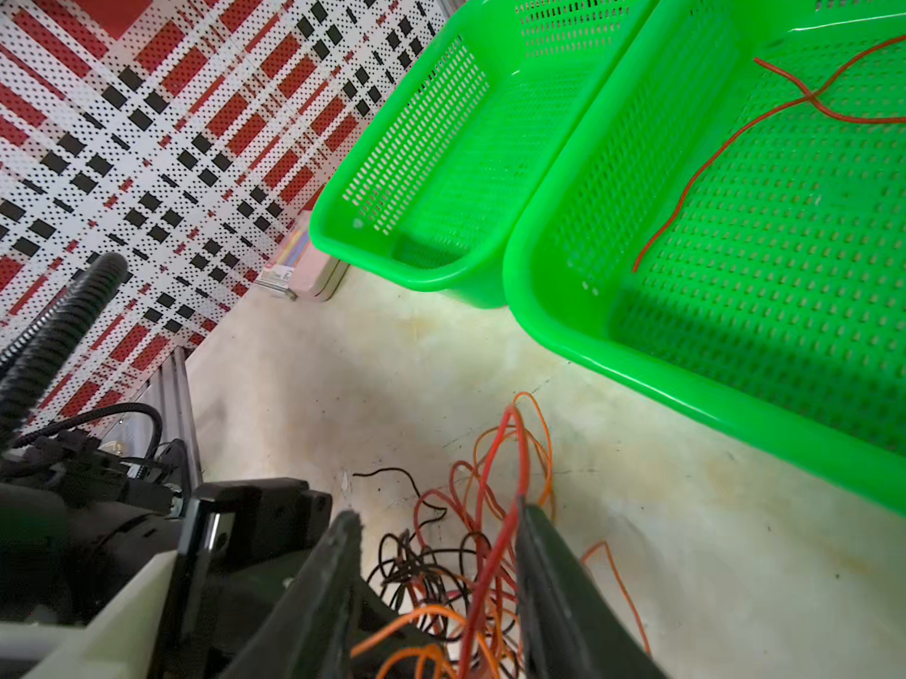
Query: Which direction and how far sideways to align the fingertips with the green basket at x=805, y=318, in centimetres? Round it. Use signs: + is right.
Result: 22
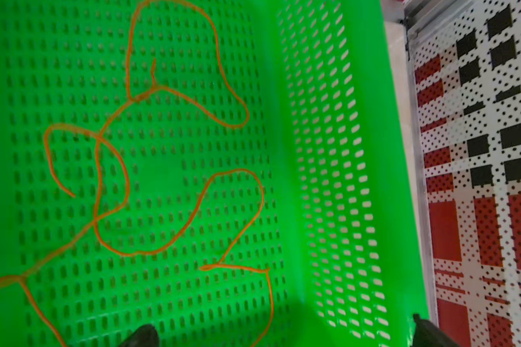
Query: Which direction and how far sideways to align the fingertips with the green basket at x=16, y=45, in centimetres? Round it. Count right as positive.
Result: -17
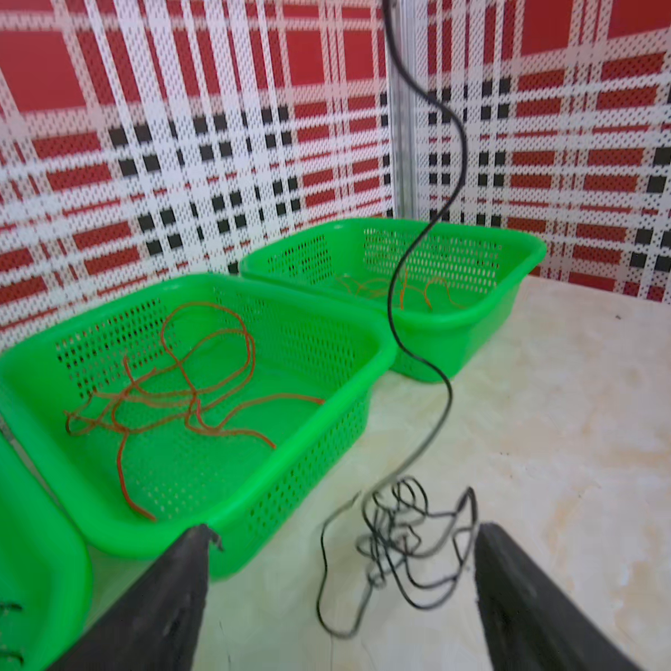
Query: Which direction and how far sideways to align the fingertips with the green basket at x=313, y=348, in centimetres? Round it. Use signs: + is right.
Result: -3
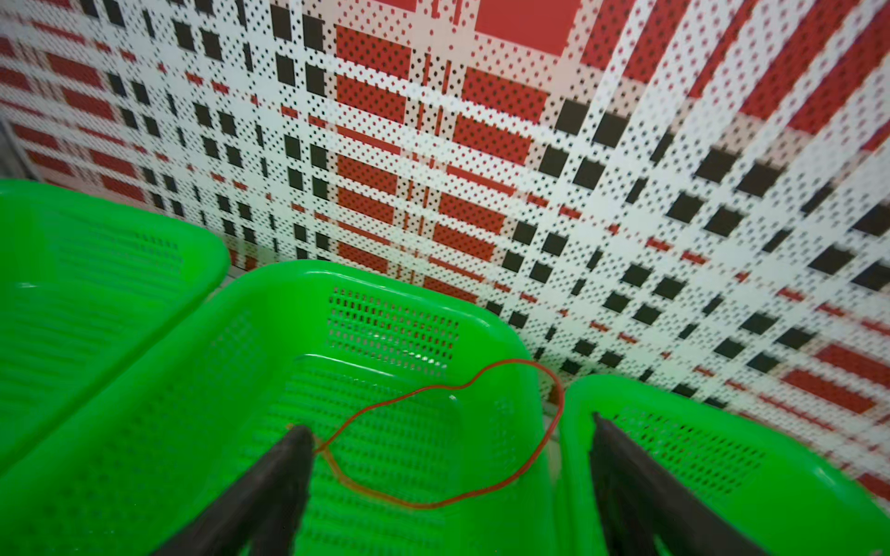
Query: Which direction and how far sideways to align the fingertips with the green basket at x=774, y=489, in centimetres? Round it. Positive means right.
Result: 29
